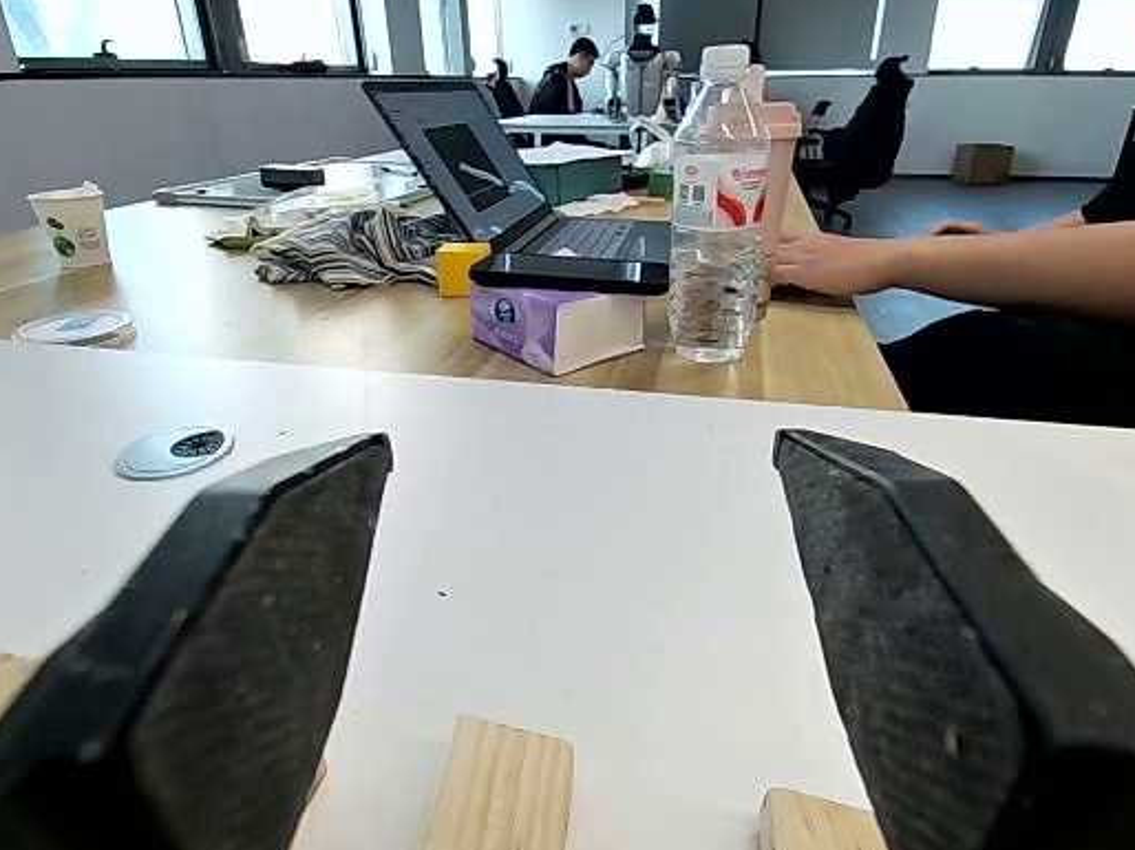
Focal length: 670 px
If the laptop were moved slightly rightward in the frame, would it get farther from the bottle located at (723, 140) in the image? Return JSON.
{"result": "no"}
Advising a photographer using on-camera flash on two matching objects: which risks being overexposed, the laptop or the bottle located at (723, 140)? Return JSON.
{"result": "the bottle"}
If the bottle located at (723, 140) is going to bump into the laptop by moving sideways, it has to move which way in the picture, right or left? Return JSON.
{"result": "left"}
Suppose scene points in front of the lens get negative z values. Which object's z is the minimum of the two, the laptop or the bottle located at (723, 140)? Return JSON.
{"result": "the laptop"}
